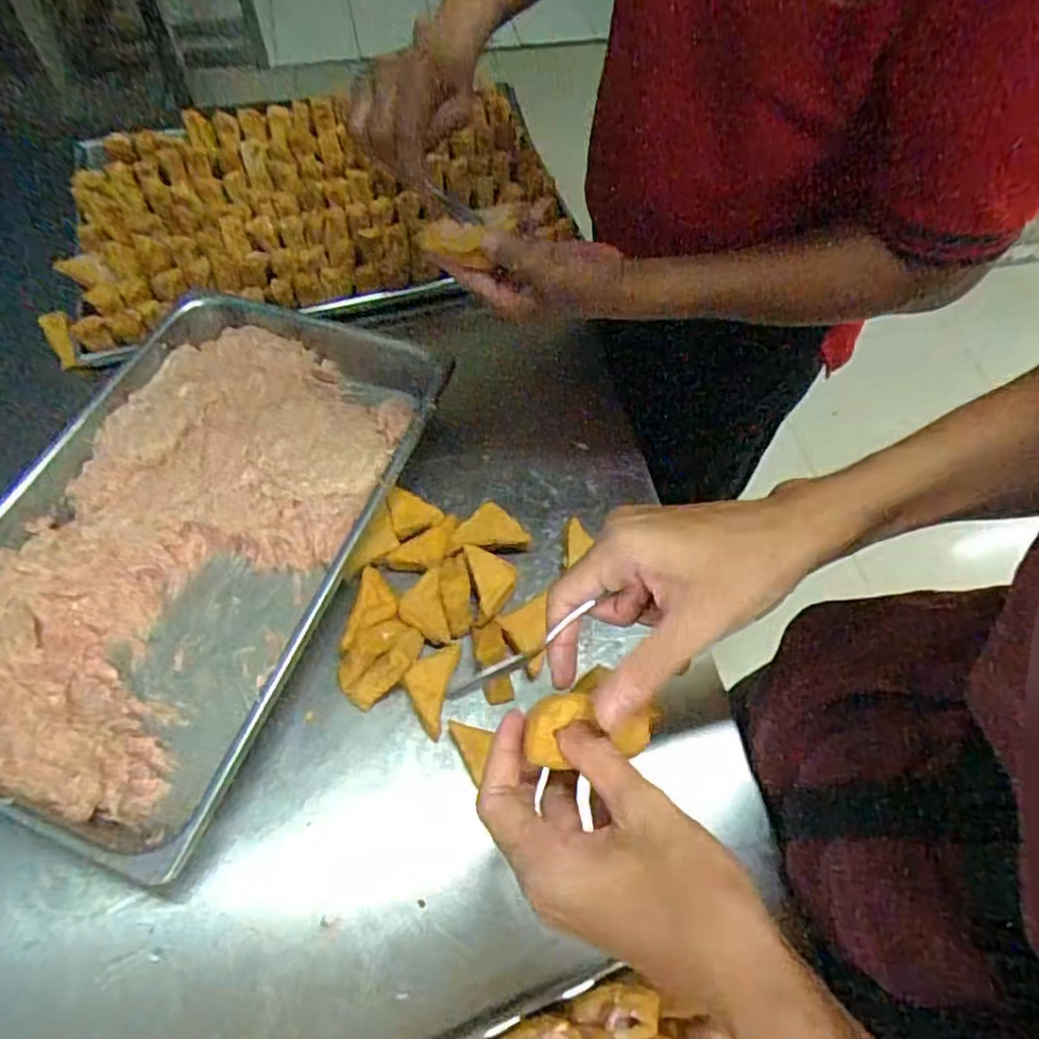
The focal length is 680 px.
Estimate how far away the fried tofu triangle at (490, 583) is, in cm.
64.1
